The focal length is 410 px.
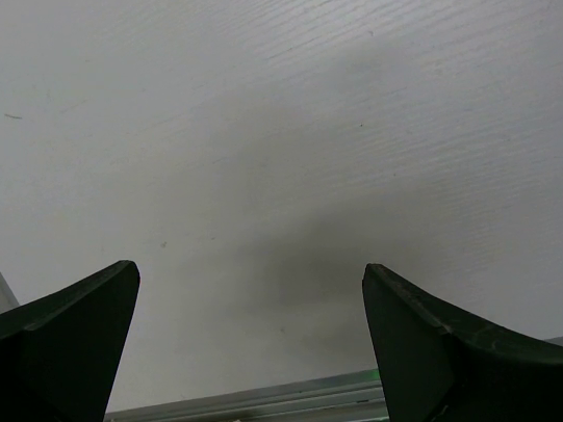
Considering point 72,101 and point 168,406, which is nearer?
point 72,101

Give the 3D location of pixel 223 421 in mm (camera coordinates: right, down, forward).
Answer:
(-49, 177, 334)

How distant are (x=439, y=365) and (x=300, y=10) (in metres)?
0.198

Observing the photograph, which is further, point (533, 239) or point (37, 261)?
point (37, 261)

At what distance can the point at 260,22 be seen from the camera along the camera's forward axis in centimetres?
22.8

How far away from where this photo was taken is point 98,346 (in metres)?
0.114

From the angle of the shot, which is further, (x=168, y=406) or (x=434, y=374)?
(x=168, y=406)

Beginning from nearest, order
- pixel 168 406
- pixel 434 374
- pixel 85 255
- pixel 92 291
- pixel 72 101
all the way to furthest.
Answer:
pixel 434 374 < pixel 92 291 < pixel 72 101 < pixel 85 255 < pixel 168 406

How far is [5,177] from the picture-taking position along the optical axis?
290 millimetres

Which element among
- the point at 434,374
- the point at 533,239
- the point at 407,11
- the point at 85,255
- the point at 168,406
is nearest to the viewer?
the point at 434,374

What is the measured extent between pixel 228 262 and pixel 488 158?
0.171 m

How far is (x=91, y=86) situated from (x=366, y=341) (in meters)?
0.248

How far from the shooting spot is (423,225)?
24.8 cm

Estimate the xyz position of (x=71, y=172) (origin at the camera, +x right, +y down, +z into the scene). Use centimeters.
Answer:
(-14.7, -2.7, 27.9)

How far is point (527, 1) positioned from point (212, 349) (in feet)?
0.942

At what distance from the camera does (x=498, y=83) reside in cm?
21.8

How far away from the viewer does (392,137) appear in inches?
9.28

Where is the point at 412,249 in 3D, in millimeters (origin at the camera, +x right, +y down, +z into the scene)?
(81, 24, 254)

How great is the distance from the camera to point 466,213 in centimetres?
24.2

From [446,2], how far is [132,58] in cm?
17.7

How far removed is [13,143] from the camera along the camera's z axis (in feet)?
0.920

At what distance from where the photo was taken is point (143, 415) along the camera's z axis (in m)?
0.343

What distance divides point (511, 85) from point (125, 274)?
0.209 meters
